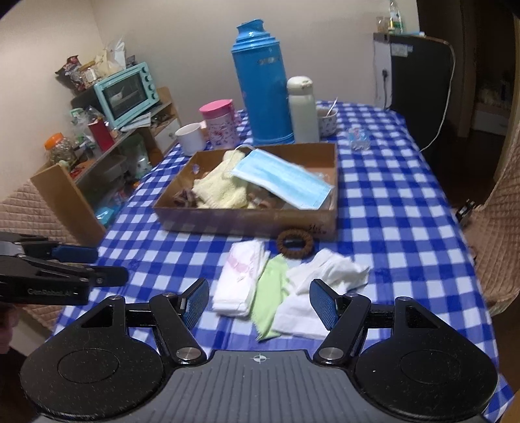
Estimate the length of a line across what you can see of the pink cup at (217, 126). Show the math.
Physical size ≈ 8.7 cm
Endpoints: (206, 129), (236, 122)
Apparent size = √((236 - 206)² + (129 - 122)²) = 31 px
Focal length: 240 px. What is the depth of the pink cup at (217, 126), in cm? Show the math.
Depth = focal length × physical size / apparent size = 240 × 8.7 / 31 = 67.4 cm
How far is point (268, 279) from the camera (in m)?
0.34
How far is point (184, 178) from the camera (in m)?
0.53
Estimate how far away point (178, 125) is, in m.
1.42
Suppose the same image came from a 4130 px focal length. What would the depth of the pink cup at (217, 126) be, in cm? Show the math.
Depth = focal length × physical size / apparent size = 4130 × 8.7 / 31 = 1159.1 cm
